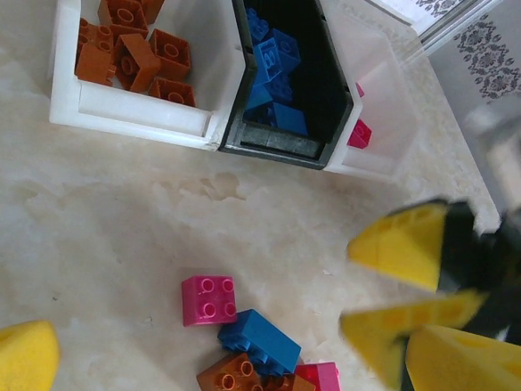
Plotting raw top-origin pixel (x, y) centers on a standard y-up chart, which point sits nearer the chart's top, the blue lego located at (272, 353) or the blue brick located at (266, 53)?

the blue lego

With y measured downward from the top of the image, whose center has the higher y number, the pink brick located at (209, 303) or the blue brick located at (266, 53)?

the pink brick

